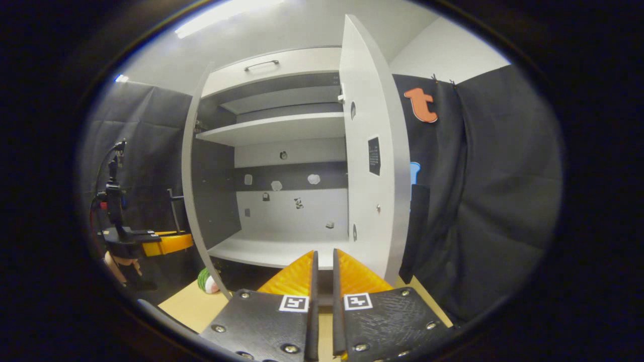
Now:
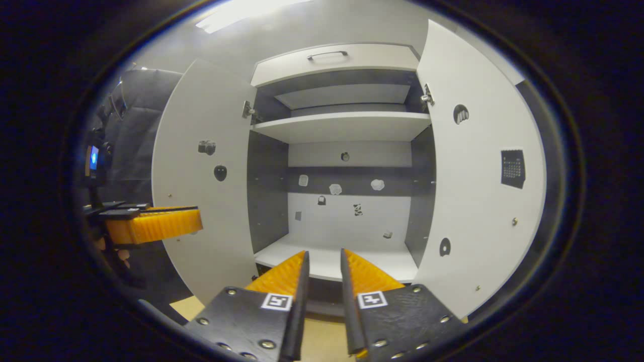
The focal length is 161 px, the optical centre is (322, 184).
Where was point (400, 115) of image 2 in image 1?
[323, 116]
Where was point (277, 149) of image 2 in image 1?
[223, 153]
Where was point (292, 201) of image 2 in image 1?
[240, 199]
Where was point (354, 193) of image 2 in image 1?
[294, 188]
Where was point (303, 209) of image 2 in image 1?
[250, 206]
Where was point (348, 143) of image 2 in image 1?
[286, 142]
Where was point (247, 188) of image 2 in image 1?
[197, 190]
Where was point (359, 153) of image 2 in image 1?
[296, 151]
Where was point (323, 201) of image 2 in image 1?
[267, 197]
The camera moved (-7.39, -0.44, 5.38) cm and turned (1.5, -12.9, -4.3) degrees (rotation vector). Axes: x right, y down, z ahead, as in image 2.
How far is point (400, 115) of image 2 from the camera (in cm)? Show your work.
Same point in image 1: (323, 116)
Lens distortion: too large to triangulate
Depth by eye ≈ 25.8 cm
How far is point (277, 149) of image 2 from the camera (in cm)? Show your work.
Same point in image 1: (223, 153)
Lens distortion: too large to triangulate
Depth by eye ≈ 48.4 cm
